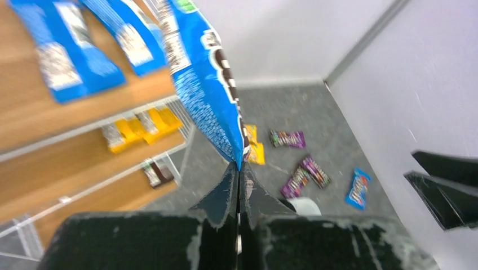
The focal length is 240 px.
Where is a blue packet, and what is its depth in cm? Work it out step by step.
Location: (133, 29)
Edges: (115, 39), (146, 15)
Apparent size = sqrt((146 - 115)^2 + (39 - 15)^2) = 39 px
True size ≈ 4.7 cm
Distance = focal length * true size / apparent size = 240 * 4.7 / 39 = 28.9 cm
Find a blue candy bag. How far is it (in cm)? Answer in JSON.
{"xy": [355, 199], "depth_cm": 77.5}
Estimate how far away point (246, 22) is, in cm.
66.3
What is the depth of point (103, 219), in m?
0.034
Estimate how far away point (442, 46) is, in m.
0.673
